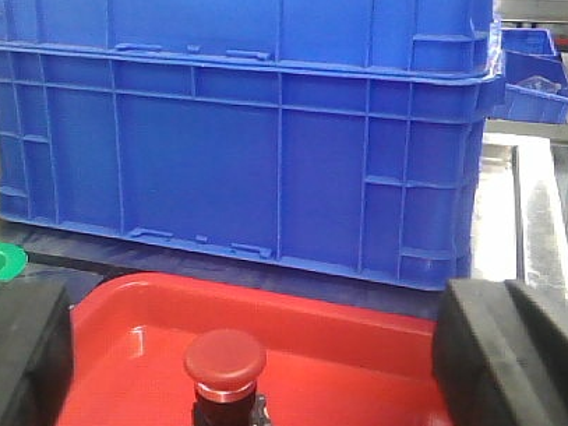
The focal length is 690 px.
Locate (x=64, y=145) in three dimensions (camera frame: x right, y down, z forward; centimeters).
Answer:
(-18.3, -5.6, 56.9)

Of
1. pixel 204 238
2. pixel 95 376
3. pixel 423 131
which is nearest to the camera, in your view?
pixel 95 376

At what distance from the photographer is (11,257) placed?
50.1 centimetres

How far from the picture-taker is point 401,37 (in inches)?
17.94

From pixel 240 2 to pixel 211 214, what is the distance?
6.74 inches

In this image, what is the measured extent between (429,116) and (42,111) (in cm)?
31.2

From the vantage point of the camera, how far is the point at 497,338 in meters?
0.096

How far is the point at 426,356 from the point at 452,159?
5.38 inches

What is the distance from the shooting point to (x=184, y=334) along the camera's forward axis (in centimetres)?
46.6

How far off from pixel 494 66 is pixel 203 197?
0.787 ft

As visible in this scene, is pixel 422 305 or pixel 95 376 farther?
pixel 422 305

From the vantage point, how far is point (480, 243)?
58.8 centimetres

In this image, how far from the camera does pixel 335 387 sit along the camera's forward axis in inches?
16.63

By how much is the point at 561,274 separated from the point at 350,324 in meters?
0.174

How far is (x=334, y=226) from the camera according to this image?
525 mm

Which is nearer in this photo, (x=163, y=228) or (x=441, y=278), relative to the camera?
(x=441, y=278)

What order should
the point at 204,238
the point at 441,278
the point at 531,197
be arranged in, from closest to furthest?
the point at 441,278 < the point at 204,238 < the point at 531,197

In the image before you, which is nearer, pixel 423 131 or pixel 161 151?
pixel 423 131

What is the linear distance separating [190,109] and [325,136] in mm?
107

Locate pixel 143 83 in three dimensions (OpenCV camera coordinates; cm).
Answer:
(-10.9, -10.0, 52.3)

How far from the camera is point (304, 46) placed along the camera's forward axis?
47.8 centimetres

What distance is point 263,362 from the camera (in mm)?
325

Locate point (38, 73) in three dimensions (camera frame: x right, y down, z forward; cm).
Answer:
(-19.8, -11.3, 54.6)
